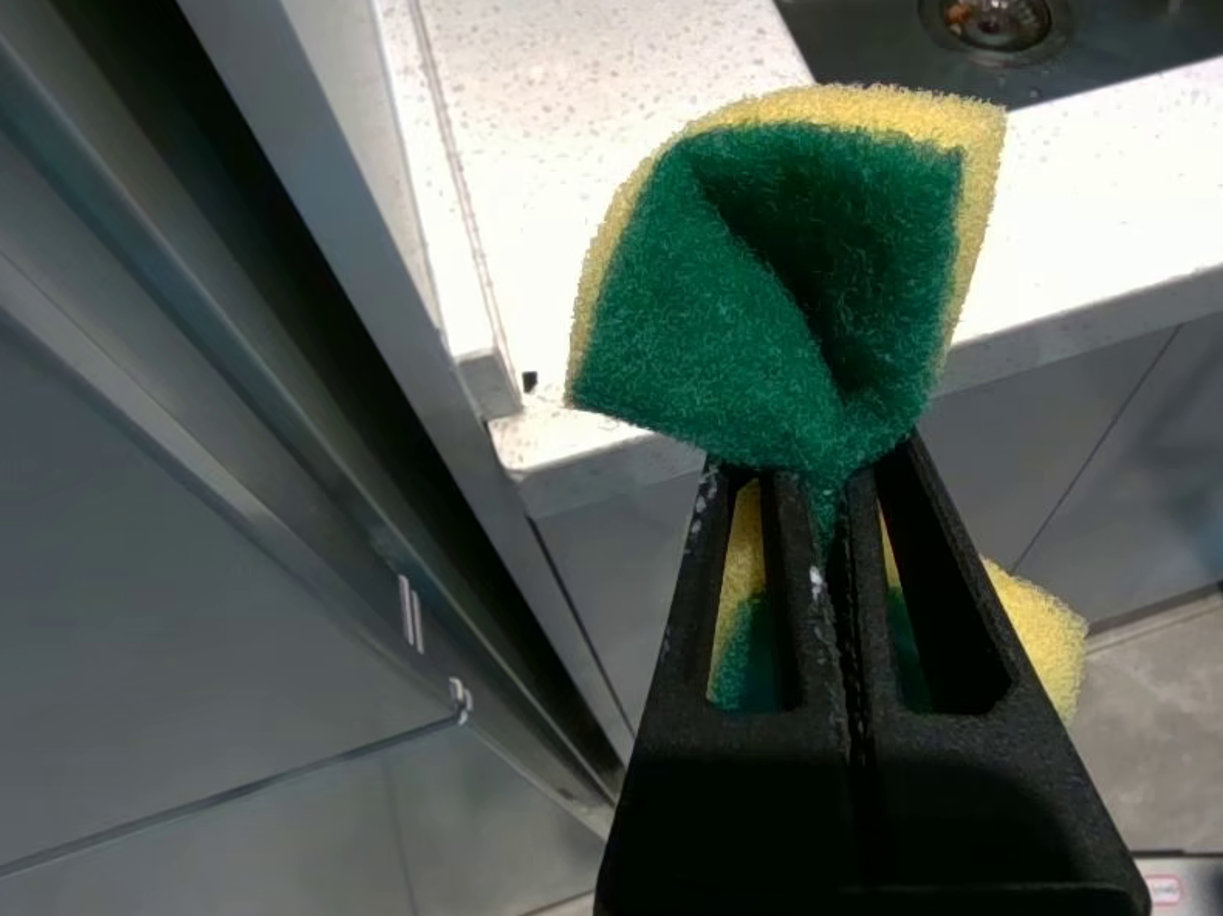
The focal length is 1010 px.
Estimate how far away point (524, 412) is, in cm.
34.8
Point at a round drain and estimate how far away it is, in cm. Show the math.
Position in the image: (993, 3)
Edges: (920, 13), (1072, 13)
Span in pixels = 1072 - 920 = 152 px
Actual span ≈ 11.8 cm
Distance from the camera = focal length · actual span / span in pixels = 1010 · 11.8 / 152 = 78.4 cm
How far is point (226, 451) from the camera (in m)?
0.26
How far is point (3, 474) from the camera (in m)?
0.23
